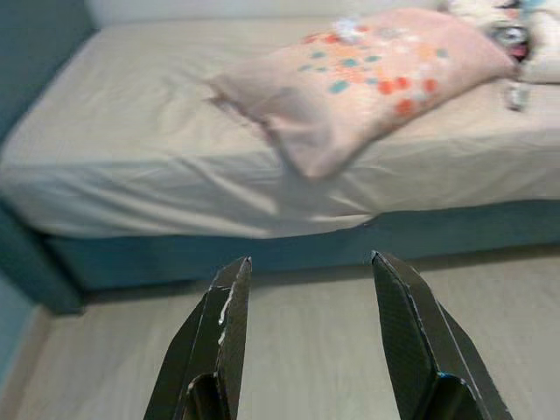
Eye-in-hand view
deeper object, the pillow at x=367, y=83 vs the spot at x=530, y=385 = The spot at x=530, y=385
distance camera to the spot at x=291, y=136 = 25.5 inches
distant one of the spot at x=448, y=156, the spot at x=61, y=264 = The spot at x=61, y=264
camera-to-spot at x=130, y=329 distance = 36.3 inches
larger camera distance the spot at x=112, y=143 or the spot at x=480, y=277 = The spot at x=480, y=277
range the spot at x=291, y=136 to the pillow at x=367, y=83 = 6.6 inches
